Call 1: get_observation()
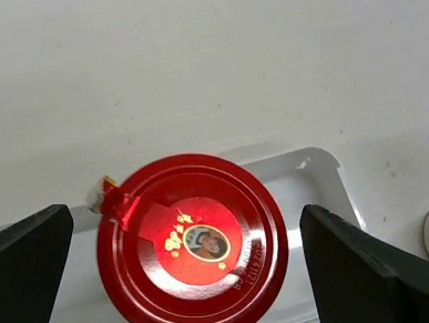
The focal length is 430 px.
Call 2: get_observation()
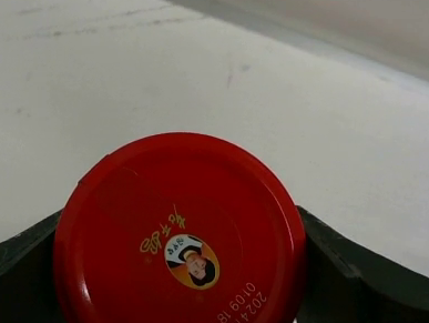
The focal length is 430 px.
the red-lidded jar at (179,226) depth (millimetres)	108
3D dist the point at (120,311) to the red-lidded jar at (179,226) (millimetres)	25
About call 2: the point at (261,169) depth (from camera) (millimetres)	115
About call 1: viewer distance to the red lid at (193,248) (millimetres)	144
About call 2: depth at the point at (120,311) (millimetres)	103
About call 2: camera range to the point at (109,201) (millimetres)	108
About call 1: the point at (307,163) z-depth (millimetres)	287
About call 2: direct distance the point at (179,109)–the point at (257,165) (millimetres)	299
